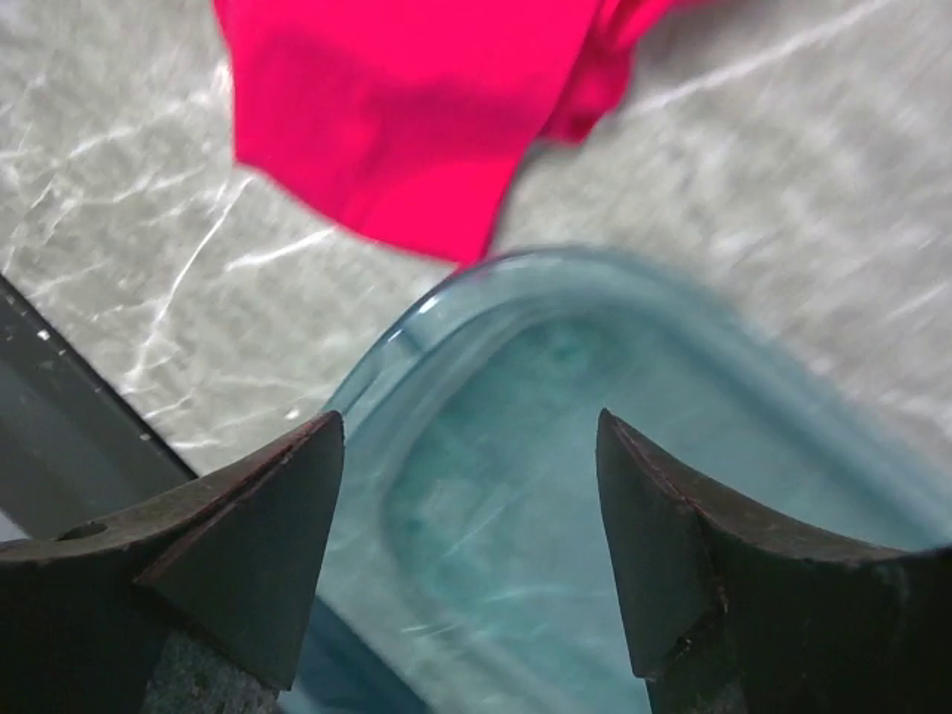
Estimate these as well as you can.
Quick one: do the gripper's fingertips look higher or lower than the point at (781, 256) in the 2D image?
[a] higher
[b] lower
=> b
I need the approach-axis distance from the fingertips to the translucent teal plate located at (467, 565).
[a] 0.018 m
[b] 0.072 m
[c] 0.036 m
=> c
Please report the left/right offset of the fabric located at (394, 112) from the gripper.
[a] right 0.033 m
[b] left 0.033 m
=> b
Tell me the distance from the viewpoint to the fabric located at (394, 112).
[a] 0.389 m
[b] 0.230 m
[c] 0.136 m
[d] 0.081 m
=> b
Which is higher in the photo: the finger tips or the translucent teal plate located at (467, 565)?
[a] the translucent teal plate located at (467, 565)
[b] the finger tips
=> b
